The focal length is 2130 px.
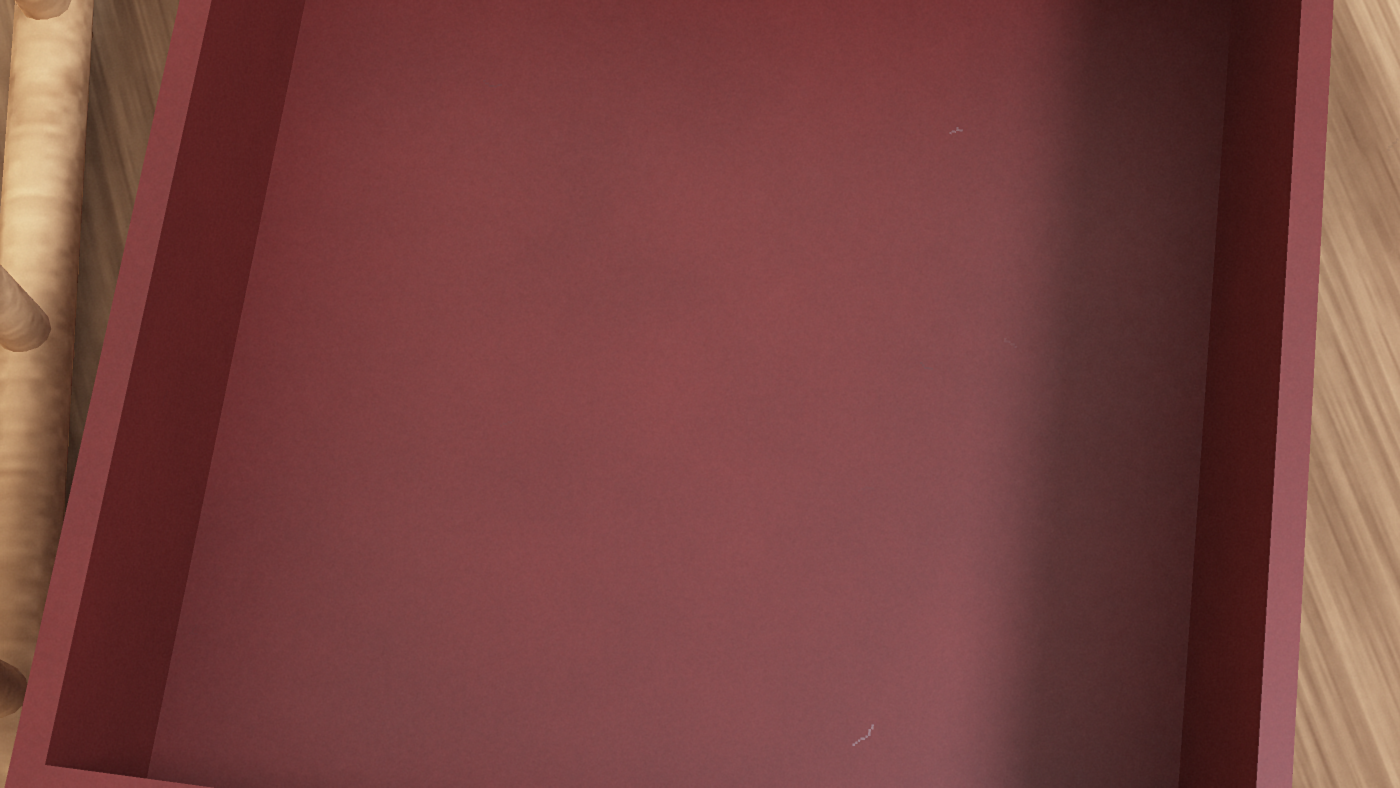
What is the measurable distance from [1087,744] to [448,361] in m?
0.10

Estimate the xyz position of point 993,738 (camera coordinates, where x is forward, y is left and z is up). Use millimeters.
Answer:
(287, -40, -46)

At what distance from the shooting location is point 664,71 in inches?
12.41

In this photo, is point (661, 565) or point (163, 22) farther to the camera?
point (163, 22)

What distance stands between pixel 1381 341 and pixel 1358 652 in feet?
0.15

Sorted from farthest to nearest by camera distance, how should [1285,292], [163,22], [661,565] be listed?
[163,22], [661,565], [1285,292]

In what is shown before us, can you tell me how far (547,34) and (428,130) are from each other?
23 millimetres

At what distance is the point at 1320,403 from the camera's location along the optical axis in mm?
304

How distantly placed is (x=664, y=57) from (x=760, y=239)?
32mm

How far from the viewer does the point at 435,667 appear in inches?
11.42

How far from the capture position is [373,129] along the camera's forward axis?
0.31m

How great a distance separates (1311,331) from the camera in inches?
10.15

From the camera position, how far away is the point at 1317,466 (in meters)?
0.30

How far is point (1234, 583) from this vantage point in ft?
0.88

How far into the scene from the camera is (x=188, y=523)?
291mm

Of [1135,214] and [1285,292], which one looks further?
[1135,214]

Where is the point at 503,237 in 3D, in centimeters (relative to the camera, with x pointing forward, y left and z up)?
(30.8, 2.8, 2.3)

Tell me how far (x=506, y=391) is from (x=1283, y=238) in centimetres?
10.8

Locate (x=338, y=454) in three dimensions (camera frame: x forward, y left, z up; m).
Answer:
(0.299, 0.051, -0.008)

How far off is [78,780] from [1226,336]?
0.16m

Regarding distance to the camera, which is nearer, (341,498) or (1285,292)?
(1285,292)

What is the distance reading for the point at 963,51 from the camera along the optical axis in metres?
0.32

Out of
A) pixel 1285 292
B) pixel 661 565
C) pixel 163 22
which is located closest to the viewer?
pixel 1285 292
